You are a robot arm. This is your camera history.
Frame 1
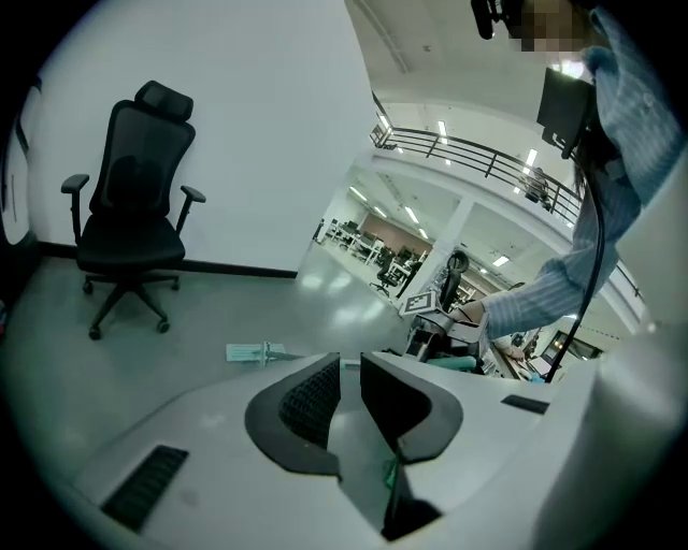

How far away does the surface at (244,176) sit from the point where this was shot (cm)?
96

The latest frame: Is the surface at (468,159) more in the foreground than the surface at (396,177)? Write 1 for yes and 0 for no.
1

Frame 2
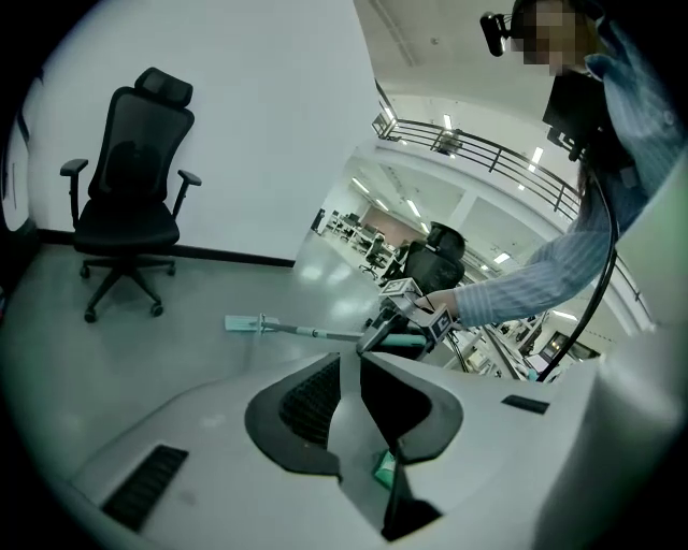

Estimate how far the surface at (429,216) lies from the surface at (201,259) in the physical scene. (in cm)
542

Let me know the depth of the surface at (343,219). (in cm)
540

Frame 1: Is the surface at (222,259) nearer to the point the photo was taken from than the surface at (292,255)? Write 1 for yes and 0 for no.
1

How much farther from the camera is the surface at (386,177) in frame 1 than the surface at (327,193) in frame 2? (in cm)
222

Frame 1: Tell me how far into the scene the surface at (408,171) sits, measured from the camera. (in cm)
287

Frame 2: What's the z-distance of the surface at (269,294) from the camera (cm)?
131

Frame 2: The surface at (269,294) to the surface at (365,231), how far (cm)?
452

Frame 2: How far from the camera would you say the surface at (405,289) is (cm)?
33

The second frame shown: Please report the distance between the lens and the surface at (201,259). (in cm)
112

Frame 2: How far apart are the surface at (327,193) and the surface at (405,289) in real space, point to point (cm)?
156

